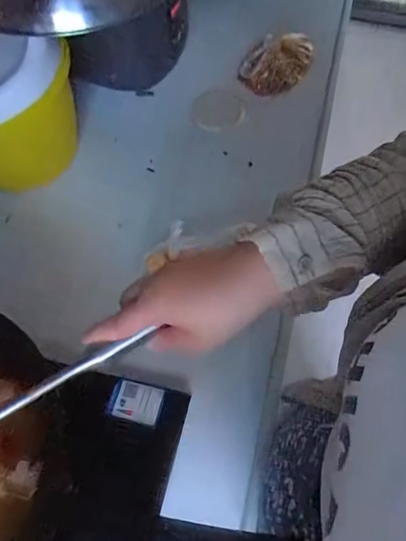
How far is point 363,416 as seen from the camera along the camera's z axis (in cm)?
23.3

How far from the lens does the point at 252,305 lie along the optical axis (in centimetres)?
30.8

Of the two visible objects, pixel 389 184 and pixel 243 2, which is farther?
pixel 243 2

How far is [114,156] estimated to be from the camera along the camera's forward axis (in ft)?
2.670

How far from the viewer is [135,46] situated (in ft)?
2.373

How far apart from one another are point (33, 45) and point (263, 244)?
0.406 meters

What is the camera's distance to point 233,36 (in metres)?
1.302

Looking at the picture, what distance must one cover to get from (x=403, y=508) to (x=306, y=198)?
21.2cm

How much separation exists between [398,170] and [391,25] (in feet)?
7.427

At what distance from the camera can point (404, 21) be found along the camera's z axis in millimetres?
2160

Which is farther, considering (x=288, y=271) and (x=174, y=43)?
(x=174, y=43)

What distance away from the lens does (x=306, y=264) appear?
307 millimetres

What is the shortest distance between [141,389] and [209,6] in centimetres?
102.9

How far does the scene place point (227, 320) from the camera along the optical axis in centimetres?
31.1

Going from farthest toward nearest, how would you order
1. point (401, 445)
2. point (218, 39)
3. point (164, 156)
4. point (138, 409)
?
point (218, 39) > point (164, 156) > point (138, 409) > point (401, 445)

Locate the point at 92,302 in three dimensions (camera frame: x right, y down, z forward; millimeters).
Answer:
(-214, 62, 877)

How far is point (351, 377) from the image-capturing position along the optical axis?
25.5 centimetres

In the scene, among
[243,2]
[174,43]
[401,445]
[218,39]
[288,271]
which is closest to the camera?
[401,445]

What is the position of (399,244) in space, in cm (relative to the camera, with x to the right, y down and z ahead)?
(14.8, -2.0, 32.1)

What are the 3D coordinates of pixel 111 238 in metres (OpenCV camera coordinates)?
(-0.178, -0.064, 0.880)

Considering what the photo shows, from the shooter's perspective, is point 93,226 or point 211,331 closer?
point 211,331

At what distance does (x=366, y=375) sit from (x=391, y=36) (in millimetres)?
2326

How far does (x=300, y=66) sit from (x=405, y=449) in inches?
29.33
